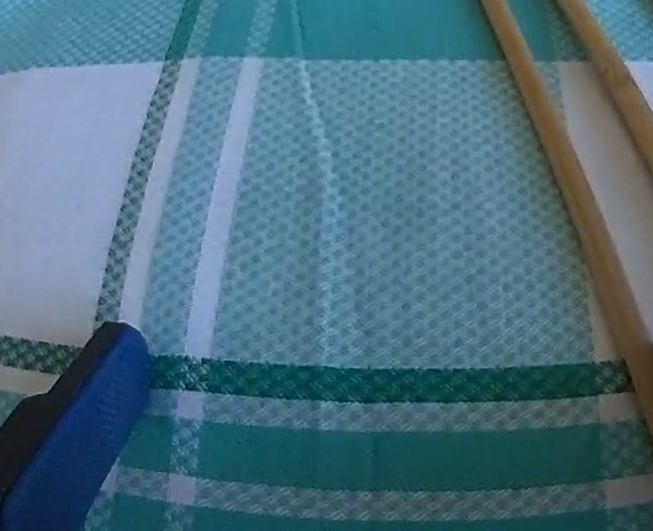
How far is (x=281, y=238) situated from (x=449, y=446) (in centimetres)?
5.3

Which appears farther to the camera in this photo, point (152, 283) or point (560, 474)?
point (152, 283)

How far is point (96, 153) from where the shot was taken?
0.143 m

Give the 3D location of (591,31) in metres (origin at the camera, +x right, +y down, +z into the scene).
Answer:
(0.066, -0.057, 0.137)

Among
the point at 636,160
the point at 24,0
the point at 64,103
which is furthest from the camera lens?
the point at 24,0

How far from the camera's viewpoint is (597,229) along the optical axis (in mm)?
118

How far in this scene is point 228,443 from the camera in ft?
0.368

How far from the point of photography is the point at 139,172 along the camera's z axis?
13.9 centimetres

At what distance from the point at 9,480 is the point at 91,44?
0.125 m

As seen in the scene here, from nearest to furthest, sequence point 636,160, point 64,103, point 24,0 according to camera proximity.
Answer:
point 636,160 < point 64,103 < point 24,0

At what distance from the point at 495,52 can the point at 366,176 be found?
47 millimetres

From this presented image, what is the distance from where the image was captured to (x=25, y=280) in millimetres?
130

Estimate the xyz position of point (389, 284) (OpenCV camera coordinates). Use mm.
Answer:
(12, 4, 121)

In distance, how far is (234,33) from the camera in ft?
0.501

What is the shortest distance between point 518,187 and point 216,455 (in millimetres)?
81

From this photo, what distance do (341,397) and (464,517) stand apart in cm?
3.1

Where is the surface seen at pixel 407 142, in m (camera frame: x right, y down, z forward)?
(0.018, -0.027, 0.134)

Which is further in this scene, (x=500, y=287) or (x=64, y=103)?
(x=64, y=103)

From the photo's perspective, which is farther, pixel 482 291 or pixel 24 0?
pixel 24 0

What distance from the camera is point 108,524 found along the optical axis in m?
0.107

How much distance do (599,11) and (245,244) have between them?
0.109 metres

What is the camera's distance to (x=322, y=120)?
0.455 ft

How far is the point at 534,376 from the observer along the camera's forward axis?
110 millimetres
